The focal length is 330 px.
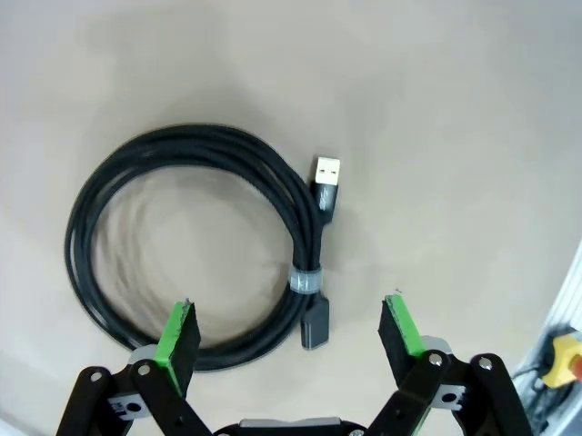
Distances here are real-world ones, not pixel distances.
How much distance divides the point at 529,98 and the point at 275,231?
0.593 ft

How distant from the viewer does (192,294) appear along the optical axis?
0.619 feet

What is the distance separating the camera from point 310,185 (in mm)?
172

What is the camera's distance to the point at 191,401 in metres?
0.216

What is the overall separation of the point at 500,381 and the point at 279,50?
17.0 cm

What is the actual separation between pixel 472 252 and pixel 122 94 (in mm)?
227

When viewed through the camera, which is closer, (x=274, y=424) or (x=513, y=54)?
(x=274, y=424)

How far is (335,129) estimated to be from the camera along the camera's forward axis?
16.4 cm

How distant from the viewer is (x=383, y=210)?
0.177 metres

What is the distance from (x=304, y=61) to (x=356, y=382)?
0.209m

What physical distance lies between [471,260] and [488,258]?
0.047 ft

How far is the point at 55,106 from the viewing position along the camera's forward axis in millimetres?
153

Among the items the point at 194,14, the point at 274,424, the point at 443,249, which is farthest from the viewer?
the point at 443,249

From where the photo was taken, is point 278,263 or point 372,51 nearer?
point 372,51

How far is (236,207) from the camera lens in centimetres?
17.4

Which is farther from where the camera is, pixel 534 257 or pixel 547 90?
pixel 534 257

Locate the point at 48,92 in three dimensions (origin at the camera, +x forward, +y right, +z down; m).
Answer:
(0.150, -0.146, -0.079)

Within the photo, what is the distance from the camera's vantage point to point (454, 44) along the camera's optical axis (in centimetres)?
15.0

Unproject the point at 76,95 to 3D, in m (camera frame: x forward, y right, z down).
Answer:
(0.152, -0.123, -0.074)

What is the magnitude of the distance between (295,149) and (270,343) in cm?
11.0

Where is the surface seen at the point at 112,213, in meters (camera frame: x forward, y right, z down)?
(0.173, -0.104, -0.006)

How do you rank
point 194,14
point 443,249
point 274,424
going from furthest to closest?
point 443,249 → point 194,14 → point 274,424

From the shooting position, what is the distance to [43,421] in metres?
0.235
